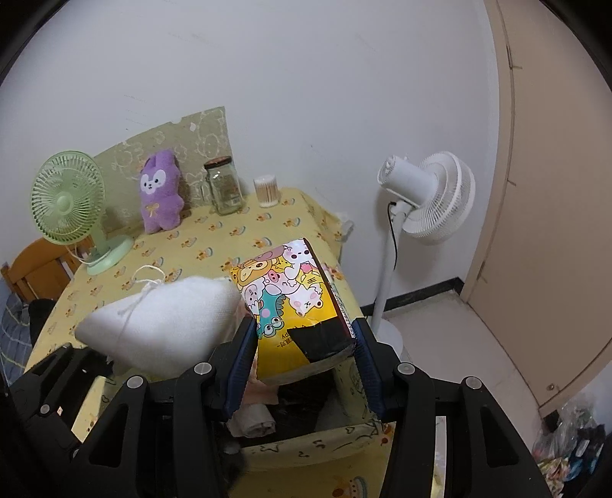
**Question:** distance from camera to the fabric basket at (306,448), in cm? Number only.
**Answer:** 9.0

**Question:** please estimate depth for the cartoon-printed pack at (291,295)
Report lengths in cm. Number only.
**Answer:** 11.6

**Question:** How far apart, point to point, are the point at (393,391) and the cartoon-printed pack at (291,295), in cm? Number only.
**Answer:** 6.6

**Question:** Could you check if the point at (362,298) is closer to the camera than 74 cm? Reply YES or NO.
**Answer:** NO

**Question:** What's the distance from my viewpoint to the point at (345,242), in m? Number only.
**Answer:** 0.845

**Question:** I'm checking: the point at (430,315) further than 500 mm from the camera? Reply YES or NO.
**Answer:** YES

